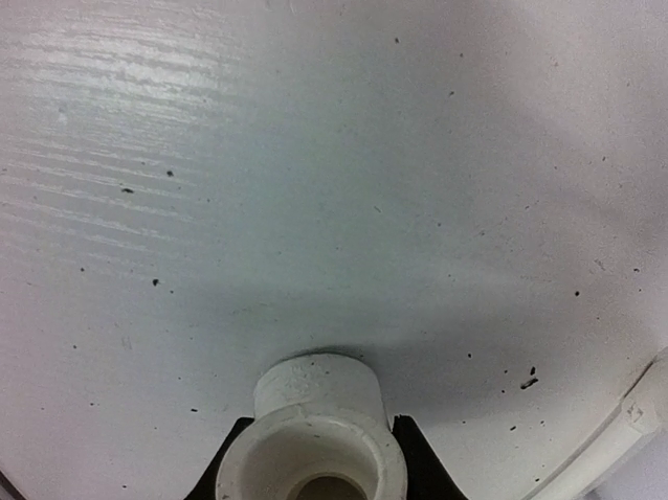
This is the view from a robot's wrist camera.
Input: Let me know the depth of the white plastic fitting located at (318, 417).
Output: Around 6.8 cm.
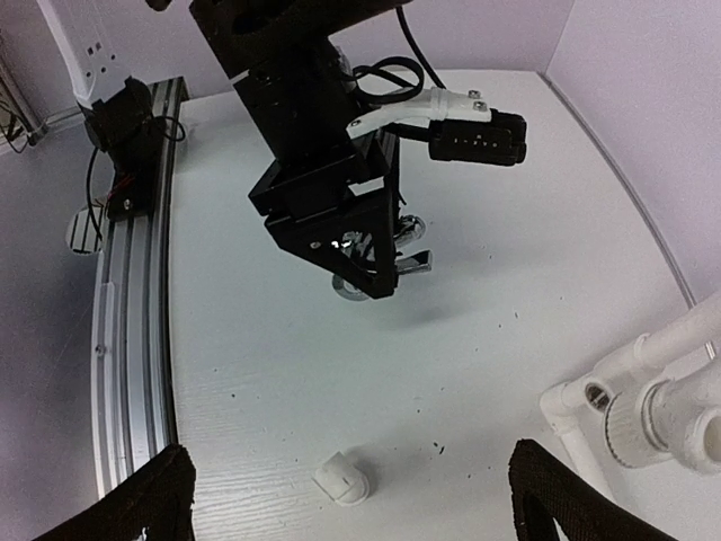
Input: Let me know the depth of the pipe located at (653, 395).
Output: Around 12.0 cm.
